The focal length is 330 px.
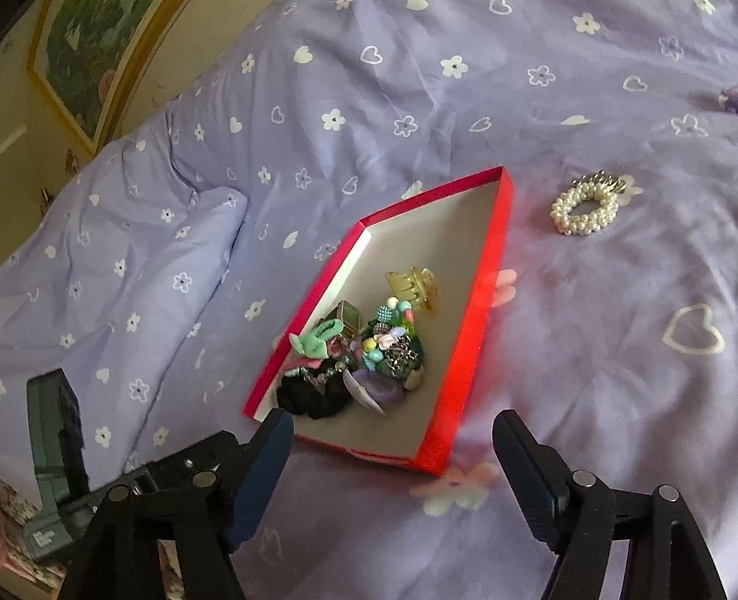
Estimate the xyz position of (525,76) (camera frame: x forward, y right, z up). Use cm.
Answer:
(37.4, 22.9, 34.9)

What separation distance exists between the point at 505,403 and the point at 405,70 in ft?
1.73

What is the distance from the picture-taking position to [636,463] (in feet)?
0.28

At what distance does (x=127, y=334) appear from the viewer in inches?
21.22

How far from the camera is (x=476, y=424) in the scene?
0.16m

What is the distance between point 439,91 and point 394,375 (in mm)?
470

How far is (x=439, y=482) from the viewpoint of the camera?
0.14 m

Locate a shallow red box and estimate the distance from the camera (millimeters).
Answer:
[483,301], 200 millimeters

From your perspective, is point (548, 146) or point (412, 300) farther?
point (548, 146)

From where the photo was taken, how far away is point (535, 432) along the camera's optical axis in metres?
0.13

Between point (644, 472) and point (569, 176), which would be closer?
point (644, 472)

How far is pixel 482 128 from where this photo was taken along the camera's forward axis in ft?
1.28

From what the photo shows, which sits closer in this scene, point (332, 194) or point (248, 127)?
point (332, 194)

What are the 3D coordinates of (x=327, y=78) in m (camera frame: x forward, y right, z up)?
(0.497, -0.081, 0.405)

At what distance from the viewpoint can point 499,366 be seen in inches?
6.80

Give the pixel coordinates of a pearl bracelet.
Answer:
(587,208)

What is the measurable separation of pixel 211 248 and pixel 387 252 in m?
0.49

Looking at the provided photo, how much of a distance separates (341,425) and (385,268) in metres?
0.18

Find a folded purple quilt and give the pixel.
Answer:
[107,258]

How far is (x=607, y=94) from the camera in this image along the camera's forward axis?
27.9 centimetres
